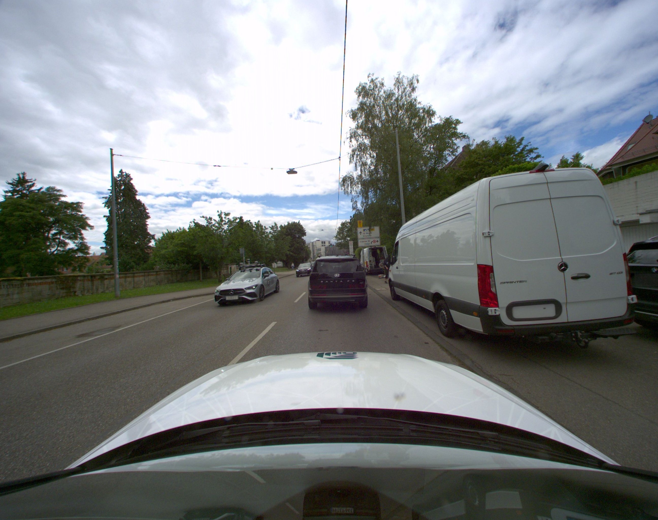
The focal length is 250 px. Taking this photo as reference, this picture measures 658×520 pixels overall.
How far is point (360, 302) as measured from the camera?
25.8 ft

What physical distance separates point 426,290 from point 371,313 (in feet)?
6.62

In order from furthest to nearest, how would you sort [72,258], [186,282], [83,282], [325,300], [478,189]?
[72,258] > [186,282] > [83,282] > [325,300] > [478,189]

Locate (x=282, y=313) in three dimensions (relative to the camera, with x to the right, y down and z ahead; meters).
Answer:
(-1.51, 1.60, 7.27)

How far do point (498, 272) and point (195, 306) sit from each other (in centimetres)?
1097

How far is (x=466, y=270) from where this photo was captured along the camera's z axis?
12.2 ft

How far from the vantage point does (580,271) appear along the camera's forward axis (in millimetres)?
3252

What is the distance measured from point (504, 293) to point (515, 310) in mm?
246

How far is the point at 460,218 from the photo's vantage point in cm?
394

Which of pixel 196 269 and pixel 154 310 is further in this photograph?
pixel 196 269

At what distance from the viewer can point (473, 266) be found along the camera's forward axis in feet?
11.6

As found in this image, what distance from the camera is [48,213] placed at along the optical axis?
115 ft

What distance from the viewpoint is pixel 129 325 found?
7.56 meters

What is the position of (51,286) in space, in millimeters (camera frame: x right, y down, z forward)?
(-15161, 1497, 13234)

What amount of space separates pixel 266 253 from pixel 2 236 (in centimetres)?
3566

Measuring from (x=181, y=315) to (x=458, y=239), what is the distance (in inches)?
344

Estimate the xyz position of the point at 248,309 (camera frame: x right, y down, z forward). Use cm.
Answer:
(-281, 168, 816)

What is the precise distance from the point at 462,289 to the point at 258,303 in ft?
25.1

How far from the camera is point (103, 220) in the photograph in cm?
4280

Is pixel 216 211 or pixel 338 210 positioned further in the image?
pixel 338 210

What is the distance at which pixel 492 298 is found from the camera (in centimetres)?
336

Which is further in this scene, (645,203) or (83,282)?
(83,282)

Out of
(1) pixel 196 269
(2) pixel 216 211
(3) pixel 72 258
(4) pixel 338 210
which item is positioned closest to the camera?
(2) pixel 216 211
